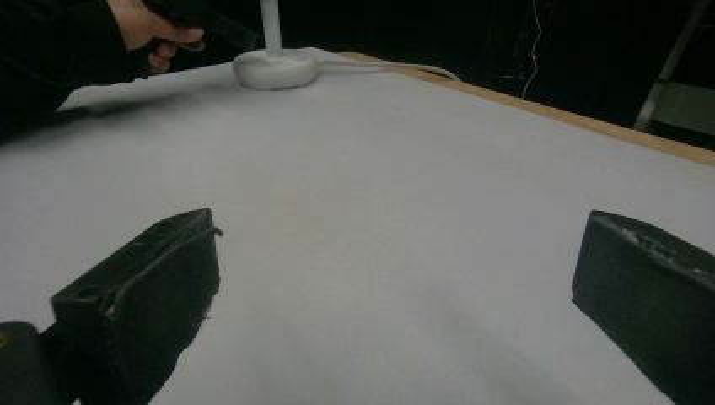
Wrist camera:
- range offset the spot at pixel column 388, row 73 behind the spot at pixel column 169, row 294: 0.492 m
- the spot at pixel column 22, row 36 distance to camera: 0.319 m
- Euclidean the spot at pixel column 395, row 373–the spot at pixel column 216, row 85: 0.461 m
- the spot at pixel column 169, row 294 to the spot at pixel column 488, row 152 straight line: 0.329 m
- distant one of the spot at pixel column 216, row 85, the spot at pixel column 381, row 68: the spot at pixel column 381, row 68
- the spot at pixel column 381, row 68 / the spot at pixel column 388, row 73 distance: 0.028 m
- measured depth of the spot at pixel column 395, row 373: 0.167 m
